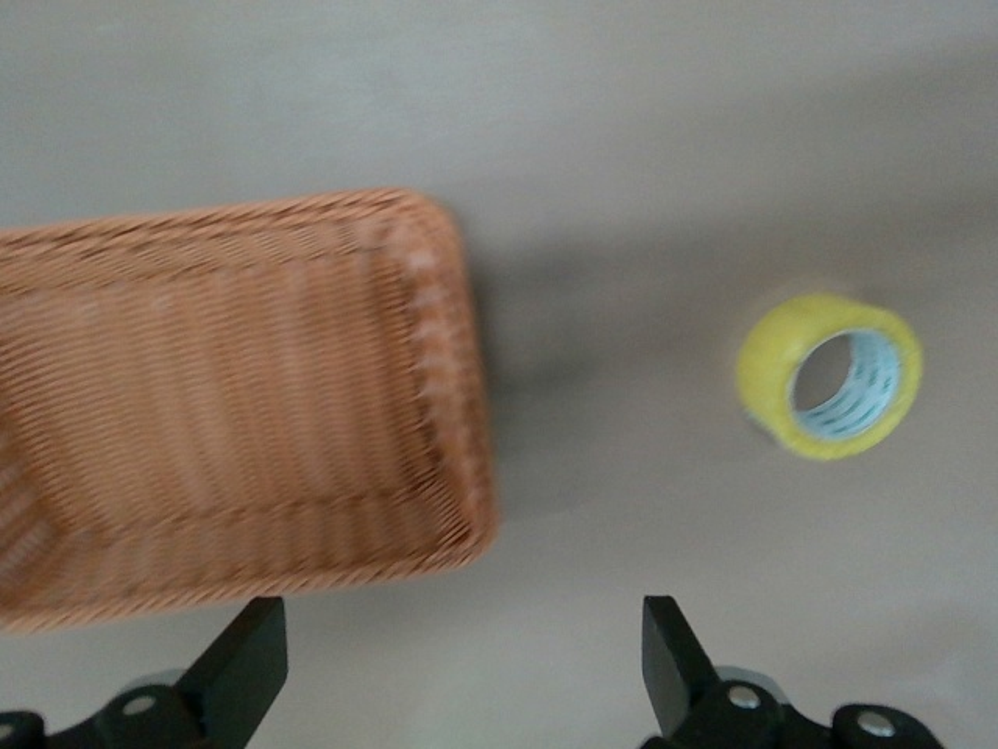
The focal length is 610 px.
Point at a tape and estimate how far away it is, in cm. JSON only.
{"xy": [875, 397], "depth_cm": 42.4}
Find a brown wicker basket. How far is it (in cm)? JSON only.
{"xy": [244, 398], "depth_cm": 41.1}
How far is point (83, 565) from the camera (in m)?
0.41
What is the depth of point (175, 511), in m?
0.43
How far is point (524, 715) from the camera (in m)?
0.53
